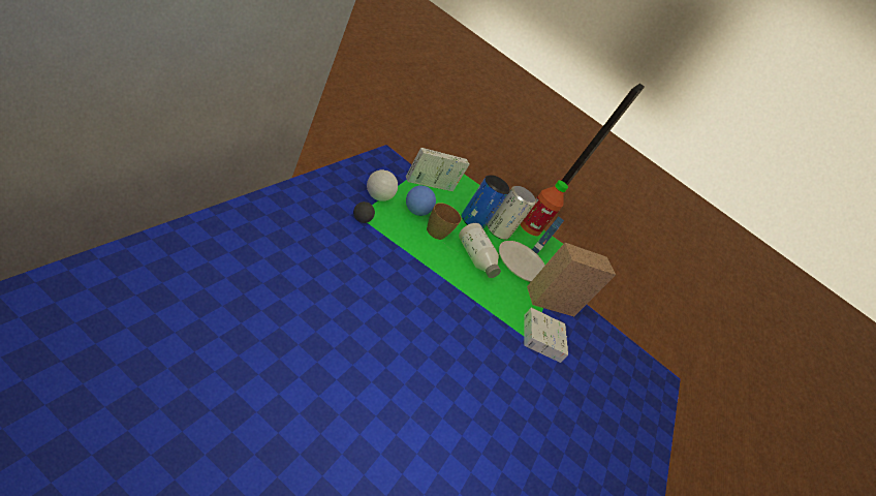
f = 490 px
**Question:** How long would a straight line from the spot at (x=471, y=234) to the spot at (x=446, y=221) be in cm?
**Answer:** 6.8

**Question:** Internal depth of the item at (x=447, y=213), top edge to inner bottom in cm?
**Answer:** 5.6

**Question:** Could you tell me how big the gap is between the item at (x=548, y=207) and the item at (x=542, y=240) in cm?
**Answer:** 2.3

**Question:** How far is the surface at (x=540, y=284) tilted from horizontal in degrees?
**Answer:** 90

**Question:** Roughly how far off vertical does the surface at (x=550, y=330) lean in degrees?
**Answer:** 90

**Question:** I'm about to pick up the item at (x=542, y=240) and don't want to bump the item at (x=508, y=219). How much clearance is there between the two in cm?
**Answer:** 6.1

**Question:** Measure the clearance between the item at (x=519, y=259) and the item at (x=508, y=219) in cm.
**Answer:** 1.1

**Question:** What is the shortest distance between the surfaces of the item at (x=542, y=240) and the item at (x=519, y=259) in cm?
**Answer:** 0.8

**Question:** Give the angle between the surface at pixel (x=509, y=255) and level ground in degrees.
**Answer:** 1

